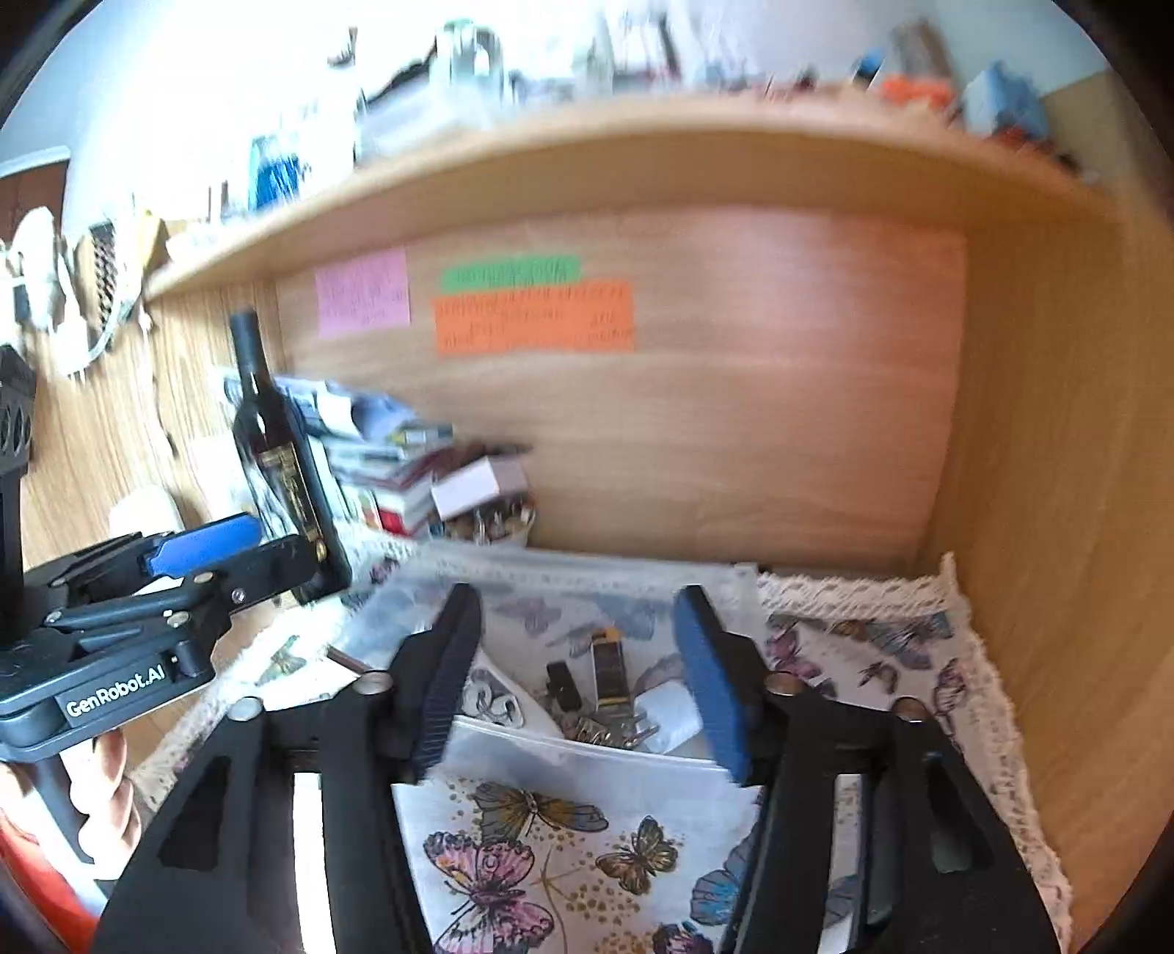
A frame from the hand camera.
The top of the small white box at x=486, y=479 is one hundred one millimetres above the table.
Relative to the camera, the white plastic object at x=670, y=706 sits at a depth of two hundred thirty-seven millimetres.
